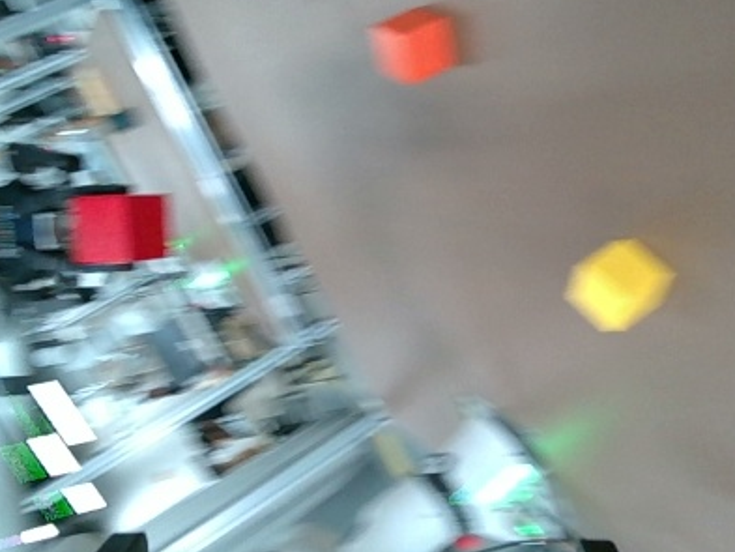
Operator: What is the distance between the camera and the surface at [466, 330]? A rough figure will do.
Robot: 40 inches or so.
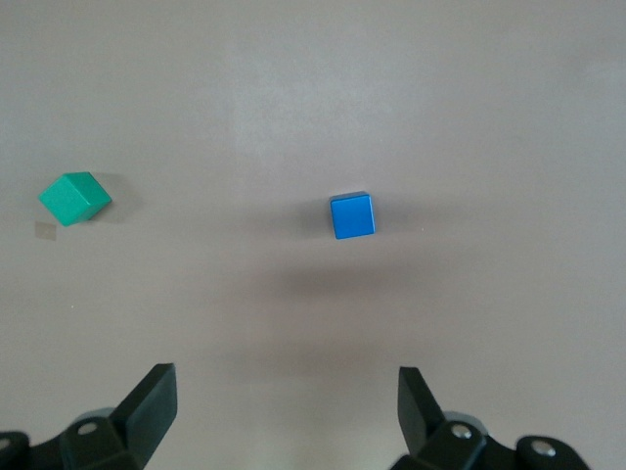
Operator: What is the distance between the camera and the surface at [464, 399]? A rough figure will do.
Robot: 23 inches or so.
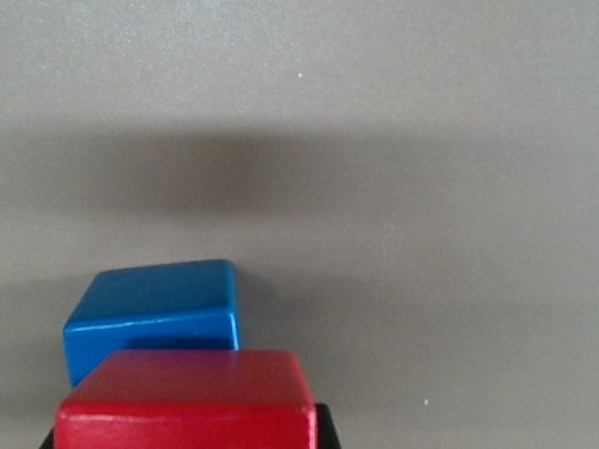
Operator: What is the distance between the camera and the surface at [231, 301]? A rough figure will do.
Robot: 7 inches or so.
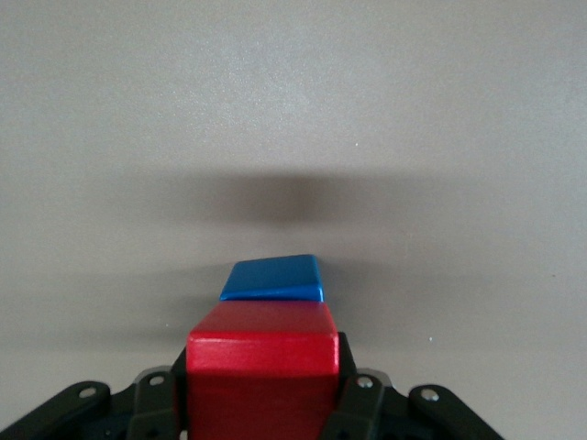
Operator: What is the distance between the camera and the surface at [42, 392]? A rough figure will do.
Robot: 9 inches or so.
